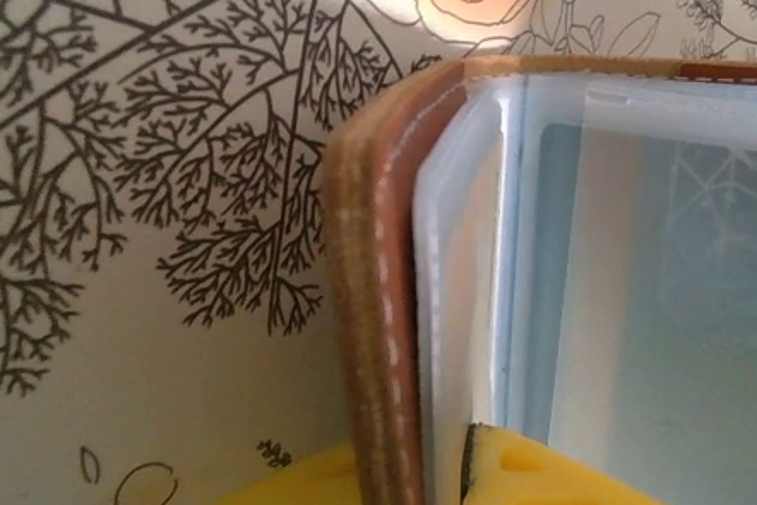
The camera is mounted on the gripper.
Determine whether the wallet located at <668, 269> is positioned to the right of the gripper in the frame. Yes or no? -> yes
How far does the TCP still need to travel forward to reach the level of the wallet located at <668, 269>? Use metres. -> 0.016 metres
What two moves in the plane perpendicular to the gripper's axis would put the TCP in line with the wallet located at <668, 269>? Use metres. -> 0.036 metres to the right, 0.023 metres up
